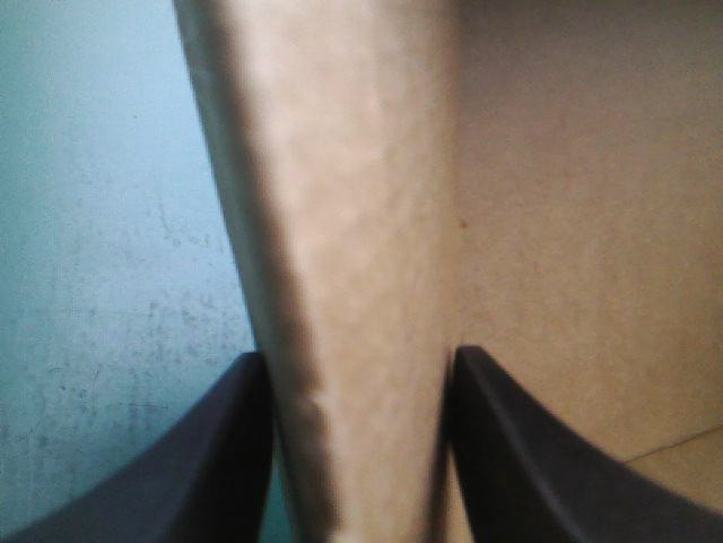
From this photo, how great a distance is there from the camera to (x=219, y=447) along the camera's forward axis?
0.267ft

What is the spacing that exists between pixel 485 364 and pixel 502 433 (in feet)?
0.07

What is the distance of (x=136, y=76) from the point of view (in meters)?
0.42

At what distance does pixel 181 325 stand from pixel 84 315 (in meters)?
0.06

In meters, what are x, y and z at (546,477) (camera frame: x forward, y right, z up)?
(0.071, 0.024, -0.029)

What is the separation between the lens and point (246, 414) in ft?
0.31

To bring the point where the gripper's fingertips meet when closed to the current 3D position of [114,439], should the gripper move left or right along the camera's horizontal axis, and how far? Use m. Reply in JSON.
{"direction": "left", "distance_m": 0.137}

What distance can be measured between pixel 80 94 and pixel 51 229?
0.354 ft

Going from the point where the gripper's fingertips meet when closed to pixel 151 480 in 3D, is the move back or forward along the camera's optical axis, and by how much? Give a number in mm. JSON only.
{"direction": "back", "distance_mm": 47}

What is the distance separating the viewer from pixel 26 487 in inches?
11.35

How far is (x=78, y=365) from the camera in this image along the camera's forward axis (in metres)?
0.32

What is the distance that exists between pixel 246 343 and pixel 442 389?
0.894 ft

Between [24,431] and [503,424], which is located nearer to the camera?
[503,424]

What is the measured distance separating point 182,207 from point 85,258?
0.07 metres

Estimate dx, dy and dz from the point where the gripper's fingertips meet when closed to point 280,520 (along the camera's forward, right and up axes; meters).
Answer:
(0.209, -0.046, -0.131)

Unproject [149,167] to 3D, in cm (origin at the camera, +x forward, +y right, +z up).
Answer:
(39.5, -14.6, 5.3)

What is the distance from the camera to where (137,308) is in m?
0.35

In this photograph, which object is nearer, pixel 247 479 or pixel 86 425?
pixel 247 479

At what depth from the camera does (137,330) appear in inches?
13.54

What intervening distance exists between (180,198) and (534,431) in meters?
0.35

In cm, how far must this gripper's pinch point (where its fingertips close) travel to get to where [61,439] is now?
25.5

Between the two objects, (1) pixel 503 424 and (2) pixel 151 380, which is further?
(2) pixel 151 380

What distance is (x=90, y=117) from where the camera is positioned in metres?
0.39

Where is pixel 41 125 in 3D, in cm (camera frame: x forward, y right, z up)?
(37.6, -21.0, 7.9)

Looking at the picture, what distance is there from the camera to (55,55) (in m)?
0.40
